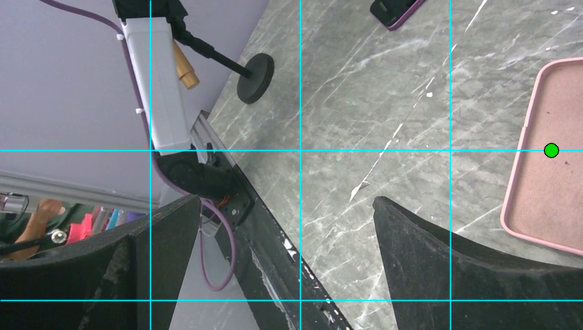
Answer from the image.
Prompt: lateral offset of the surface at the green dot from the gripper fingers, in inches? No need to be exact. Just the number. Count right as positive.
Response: 8

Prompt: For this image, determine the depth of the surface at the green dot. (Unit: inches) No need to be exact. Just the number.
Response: 9

